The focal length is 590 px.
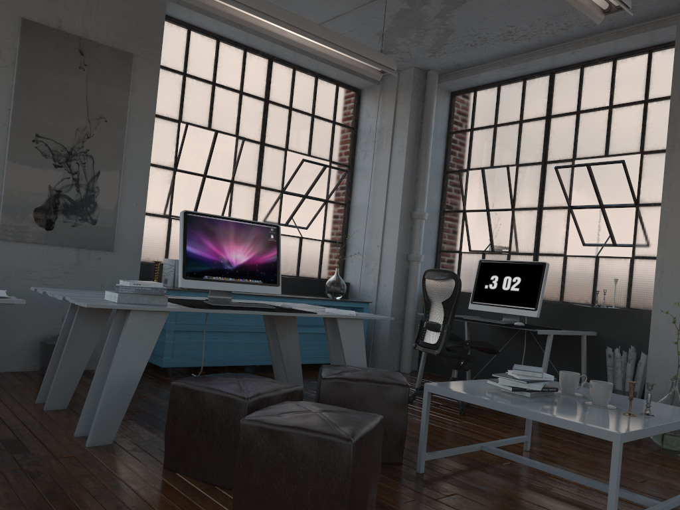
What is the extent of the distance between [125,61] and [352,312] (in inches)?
112

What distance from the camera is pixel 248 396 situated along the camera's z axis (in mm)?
2476

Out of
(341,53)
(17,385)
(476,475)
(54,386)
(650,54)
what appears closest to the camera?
(476,475)

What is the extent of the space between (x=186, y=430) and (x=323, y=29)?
9.66 ft

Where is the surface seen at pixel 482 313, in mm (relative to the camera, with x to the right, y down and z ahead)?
(1449, 424, 5989)

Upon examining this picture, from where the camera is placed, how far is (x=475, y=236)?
644 centimetres

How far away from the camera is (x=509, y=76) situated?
239 inches

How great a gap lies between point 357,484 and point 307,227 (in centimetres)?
506

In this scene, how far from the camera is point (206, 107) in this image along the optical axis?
569cm

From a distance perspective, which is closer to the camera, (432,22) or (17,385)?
(17,385)

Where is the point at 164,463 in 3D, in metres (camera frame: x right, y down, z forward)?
(-0.79, 0.86, 2.65)

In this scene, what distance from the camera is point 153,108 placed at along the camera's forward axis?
502 centimetres

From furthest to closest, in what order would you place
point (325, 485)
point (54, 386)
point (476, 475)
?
point (54, 386) → point (476, 475) → point (325, 485)

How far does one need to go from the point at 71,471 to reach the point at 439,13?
4425 mm

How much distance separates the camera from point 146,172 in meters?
5.01

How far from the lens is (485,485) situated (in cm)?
284

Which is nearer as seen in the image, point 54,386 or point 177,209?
point 54,386

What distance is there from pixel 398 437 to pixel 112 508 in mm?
1417

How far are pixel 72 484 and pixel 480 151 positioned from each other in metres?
5.23

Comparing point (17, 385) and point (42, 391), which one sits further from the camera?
point (17, 385)

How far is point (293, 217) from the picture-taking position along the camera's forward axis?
6.69 m

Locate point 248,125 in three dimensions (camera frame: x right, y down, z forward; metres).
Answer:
(-0.93, -1.49, 6.00)

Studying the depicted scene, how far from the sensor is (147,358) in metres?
3.04
